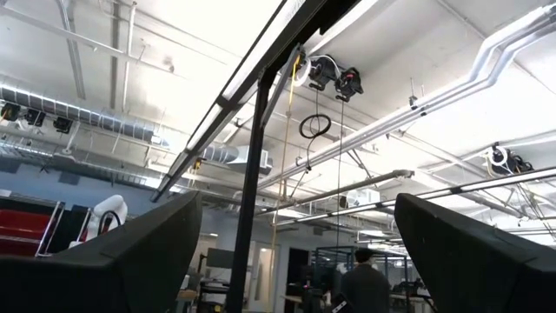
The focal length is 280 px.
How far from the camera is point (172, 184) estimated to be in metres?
3.360

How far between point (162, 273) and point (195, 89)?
2536mm

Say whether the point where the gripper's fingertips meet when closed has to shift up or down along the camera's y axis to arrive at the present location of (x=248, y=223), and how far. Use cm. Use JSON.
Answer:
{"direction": "down", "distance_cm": 17.2}

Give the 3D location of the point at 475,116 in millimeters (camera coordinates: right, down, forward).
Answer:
(1761, -377, 2505)

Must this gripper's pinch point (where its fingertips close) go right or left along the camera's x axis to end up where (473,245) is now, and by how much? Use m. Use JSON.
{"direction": "right", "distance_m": 0.039}

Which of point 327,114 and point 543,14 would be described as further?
point 327,114

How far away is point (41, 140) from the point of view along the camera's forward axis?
3.067m

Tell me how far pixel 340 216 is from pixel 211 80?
2976mm

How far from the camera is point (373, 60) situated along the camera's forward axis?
6.788 ft

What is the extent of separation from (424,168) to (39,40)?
397.8 centimetres

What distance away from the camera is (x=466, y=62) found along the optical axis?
196.8 centimetres

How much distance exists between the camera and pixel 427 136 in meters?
2.887

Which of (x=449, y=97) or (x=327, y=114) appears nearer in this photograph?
(x=449, y=97)

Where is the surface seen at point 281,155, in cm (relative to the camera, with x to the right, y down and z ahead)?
(1.4, -4.4, 343.5)

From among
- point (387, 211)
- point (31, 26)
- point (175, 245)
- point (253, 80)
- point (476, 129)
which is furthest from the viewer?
point (387, 211)

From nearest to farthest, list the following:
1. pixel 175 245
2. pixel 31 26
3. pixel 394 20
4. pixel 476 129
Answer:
1. pixel 175 245
2. pixel 394 20
3. pixel 31 26
4. pixel 476 129

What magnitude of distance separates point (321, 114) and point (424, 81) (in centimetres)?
91.6

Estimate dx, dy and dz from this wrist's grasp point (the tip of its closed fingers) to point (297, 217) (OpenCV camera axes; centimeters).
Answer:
(24.9, 84.7, 403.0)

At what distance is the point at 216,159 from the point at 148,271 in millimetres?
3002

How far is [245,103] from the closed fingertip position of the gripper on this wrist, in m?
1.649

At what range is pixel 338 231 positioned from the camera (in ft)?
13.741

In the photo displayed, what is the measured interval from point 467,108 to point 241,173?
2.585 m

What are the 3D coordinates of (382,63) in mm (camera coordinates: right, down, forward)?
(761, -709, 2074)

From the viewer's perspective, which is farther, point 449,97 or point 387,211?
point 387,211

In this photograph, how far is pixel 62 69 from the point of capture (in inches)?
95.26

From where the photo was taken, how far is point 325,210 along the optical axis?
431.8 cm

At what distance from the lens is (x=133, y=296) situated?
6.3cm
